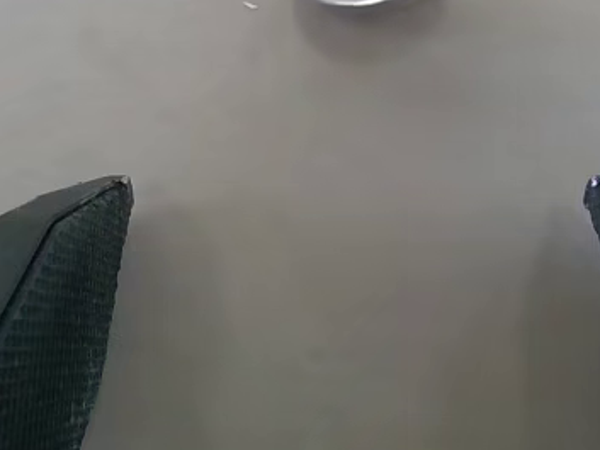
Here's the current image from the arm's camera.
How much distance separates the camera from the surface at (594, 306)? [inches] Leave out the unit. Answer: 4.0
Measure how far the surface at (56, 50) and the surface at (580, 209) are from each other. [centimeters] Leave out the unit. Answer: 9.7
